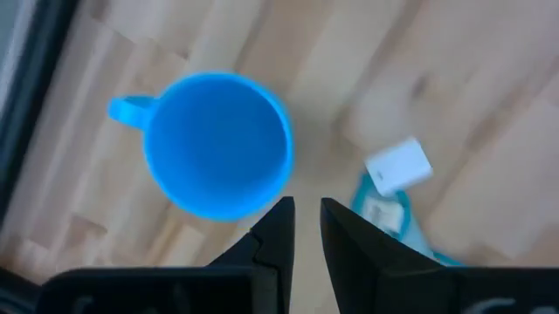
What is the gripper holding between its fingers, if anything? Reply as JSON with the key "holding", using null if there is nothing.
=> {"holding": null}
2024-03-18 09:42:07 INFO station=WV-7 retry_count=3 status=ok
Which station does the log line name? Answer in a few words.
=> WV-7
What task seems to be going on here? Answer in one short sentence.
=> The gripper seems to be moving over a table to handle the objects on it, though the exact task isn't clear.
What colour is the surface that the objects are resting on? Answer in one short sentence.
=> The surface is a light brown wood colour.
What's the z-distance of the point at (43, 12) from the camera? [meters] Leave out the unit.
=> 0.256
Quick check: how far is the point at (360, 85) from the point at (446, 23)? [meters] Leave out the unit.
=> 0.087
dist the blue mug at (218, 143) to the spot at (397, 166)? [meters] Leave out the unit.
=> 0.171
